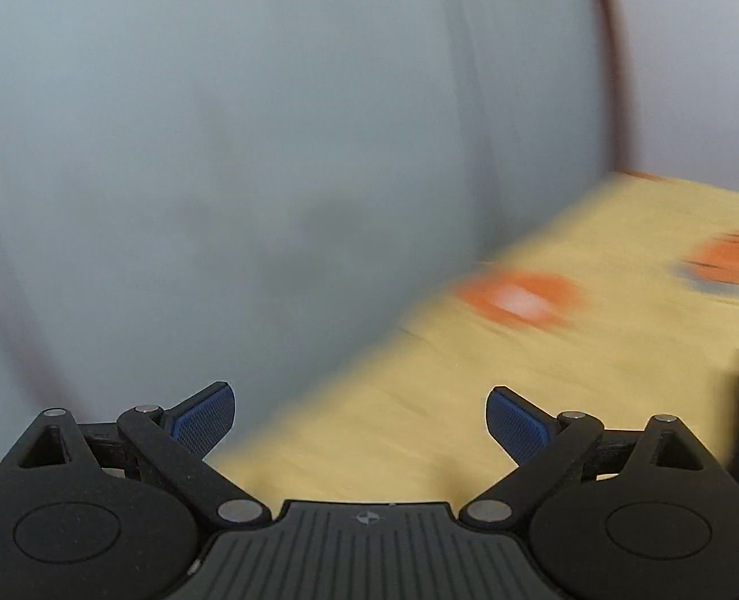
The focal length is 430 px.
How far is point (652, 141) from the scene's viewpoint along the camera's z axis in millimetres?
1118

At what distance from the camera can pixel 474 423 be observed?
0.257 m

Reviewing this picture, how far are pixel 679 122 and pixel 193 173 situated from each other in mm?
1373

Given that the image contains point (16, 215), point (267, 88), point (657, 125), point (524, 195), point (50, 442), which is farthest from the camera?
point (657, 125)

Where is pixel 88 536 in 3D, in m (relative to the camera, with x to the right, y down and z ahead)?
(-0.044, 0.038, 0.049)

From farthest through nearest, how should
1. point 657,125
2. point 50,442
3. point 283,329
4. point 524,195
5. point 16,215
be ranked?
point 657,125, point 524,195, point 283,329, point 16,215, point 50,442

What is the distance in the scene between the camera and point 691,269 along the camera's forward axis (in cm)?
33.6

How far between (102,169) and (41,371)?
255 millimetres

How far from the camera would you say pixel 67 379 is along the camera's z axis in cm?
42.6

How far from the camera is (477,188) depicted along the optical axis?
819mm

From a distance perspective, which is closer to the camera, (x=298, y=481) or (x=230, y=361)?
(x=298, y=481)

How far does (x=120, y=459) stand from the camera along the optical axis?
0.277 feet

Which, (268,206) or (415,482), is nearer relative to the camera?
(415,482)

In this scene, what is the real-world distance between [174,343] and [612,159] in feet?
4.615

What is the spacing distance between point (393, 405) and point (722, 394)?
0.770ft

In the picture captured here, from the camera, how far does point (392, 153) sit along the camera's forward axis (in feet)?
2.182

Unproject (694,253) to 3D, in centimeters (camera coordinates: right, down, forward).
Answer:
(34.8, -4.7, 35.9)

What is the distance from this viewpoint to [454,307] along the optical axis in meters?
0.364

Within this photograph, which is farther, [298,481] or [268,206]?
[268,206]

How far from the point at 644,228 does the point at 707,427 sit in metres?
0.300

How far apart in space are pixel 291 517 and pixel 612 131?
1.515m

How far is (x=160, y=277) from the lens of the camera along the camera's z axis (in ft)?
1.586

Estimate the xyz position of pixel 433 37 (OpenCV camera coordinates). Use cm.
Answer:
(11.4, -46.5, 65.4)
